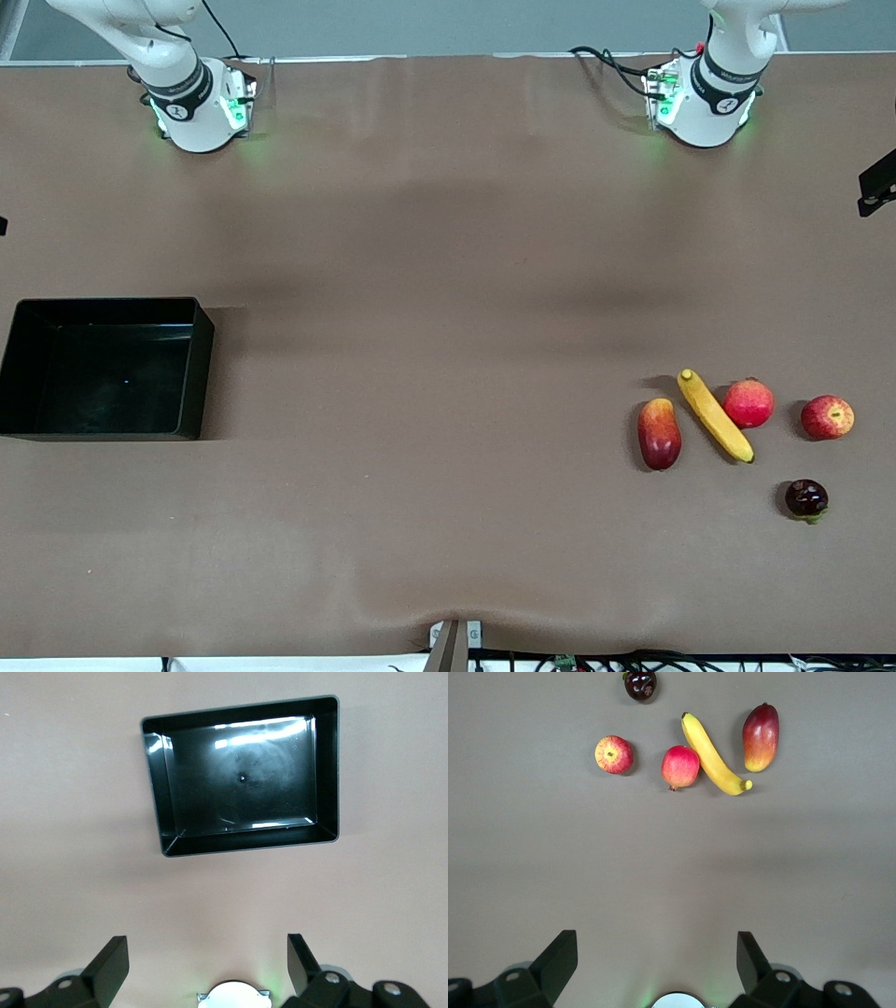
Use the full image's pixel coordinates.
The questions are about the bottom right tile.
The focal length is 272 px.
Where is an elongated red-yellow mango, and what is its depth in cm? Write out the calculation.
Location: (761, 736)
Endpoints: (761, 705), (761, 771)
Size in the image = 771 - 705 = 66 px
Real size ≈ 11.9 cm
Distance = focal length × real size / size in the image = 272 × 11.9 / 66 = 49.0 cm
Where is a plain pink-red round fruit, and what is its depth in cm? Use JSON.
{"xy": [680, 766], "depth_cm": 50.2}
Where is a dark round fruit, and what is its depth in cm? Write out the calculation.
Location: (641, 685)
Endpoints: (624, 686), (656, 686)
Size in the image = 656 - 624 = 32 px
Real size ≈ 5.9 cm
Distance = focal length × real size / size in the image = 272 × 5.9 / 32 = 50.2 cm
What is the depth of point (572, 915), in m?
0.662
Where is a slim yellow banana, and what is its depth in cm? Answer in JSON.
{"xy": [714, 755], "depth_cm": 52.8}
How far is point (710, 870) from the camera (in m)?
0.617
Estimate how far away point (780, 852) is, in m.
0.599
